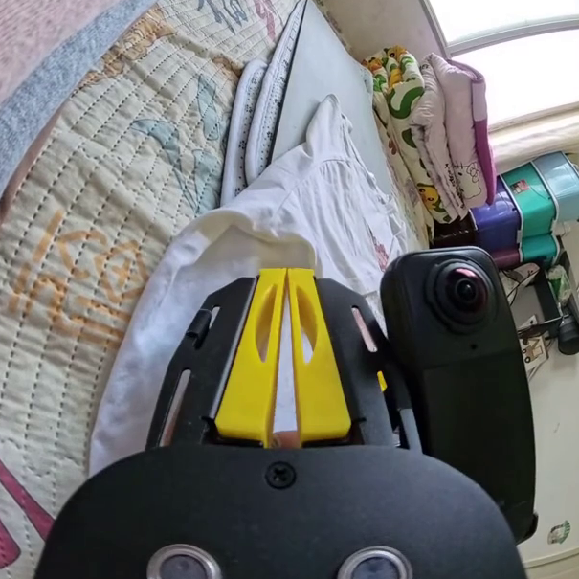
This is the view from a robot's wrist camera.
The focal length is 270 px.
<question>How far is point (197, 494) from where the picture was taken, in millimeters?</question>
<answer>44 mm.</answer>
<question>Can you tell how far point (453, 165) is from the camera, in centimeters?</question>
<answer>108.0 cm.</answer>
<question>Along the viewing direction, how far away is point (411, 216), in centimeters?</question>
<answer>99.6 cm.</answer>
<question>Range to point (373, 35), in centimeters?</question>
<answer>105.5 cm.</answer>
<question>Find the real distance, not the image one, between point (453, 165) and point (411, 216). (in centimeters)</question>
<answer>44.5 cm.</answer>
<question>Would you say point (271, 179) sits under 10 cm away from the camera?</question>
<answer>No.</answer>
